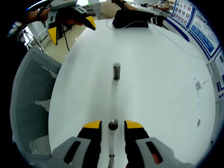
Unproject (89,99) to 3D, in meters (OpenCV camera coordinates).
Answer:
(-0.060, 0.033, 0.178)

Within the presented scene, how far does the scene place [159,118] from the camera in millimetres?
152

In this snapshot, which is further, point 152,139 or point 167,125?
point 167,125

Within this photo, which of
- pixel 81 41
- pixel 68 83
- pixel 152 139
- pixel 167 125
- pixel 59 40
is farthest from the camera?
pixel 59 40

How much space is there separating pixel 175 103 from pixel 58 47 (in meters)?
2.667

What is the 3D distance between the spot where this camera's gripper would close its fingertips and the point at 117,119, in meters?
0.036

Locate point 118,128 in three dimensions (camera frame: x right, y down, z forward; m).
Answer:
(0.012, 0.098, 0.151)

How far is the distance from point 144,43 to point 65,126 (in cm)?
40.3

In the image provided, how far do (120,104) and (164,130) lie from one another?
5.76 inches

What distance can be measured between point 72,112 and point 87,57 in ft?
0.587

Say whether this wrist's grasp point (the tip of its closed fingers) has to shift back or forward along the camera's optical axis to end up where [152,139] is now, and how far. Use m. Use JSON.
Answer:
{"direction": "back", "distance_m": 0.076}

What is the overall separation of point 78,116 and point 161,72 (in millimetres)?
279

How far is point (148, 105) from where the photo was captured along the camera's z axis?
0.167m

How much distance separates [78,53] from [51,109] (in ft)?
0.747

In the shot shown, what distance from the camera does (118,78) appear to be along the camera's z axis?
0.191 meters

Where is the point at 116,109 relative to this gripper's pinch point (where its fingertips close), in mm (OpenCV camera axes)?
(2, -8, 42)

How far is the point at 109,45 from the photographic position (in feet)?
0.808

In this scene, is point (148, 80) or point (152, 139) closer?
point (152, 139)

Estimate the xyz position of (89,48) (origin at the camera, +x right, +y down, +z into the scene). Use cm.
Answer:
(-9.3, -14.8, 24.7)

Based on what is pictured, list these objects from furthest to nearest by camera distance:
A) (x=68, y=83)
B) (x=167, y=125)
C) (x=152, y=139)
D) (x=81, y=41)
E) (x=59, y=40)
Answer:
(x=59, y=40) > (x=81, y=41) > (x=68, y=83) > (x=167, y=125) > (x=152, y=139)

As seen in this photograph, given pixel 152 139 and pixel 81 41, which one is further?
pixel 81 41

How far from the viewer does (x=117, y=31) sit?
11.44 inches

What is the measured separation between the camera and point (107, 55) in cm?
22.8

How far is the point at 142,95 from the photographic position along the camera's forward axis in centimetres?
17.7

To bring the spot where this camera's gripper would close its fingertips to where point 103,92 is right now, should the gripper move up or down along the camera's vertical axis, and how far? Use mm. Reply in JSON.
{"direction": "up", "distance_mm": 47}

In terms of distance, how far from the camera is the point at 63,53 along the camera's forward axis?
4.574 ft

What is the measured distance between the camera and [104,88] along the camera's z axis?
18.7 centimetres
